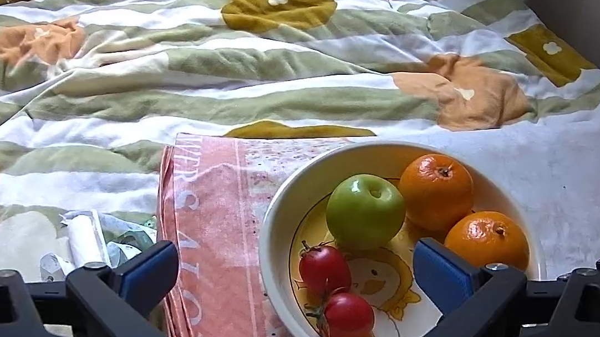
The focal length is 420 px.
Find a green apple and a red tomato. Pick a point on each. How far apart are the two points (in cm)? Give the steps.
Green apple: at (364, 211), depth ≈ 25.9 cm
Red tomato: at (324, 271), depth ≈ 25.0 cm
Offset in the image plane ≈ 4.5 cm
Depth offset = 25.9 - 25.0 = 0.9 cm
Distance = sqrt(offset in the image plane^2 + depth offset^2) = sqrt(4.5^2 + 0.9^2) = 4.6 cm
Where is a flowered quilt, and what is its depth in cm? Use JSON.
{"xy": [23, 108], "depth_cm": 68.8}
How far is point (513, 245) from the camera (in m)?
0.235
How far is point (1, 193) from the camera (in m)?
0.544
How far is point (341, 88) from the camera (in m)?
0.721
